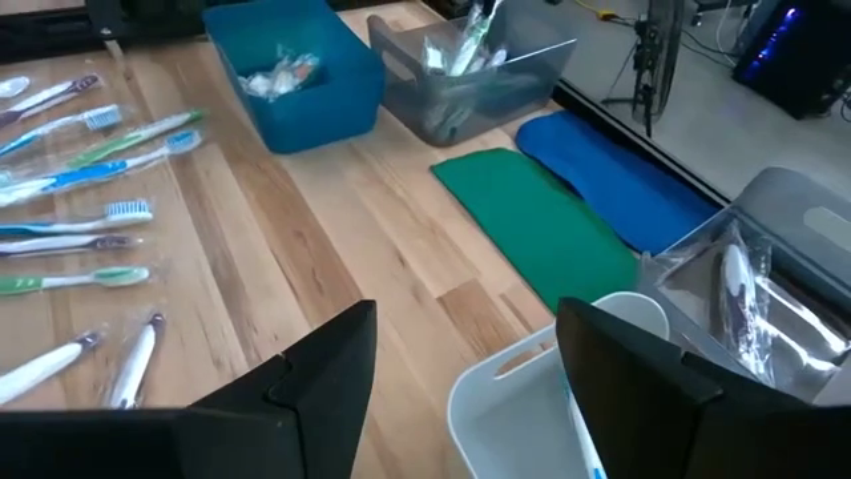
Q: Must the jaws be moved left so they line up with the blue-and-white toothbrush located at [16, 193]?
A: yes
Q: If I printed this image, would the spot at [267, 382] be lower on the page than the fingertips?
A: yes
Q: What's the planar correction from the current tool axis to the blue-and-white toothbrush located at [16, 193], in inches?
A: left: 13 inches, down: 1 inch
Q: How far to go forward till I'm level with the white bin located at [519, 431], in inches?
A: 4 inches
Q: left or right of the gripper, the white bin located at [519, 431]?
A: right
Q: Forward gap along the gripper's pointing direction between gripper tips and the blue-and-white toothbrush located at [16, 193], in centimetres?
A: 22 centimetres
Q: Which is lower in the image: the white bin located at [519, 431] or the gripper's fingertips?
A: the white bin located at [519, 431]
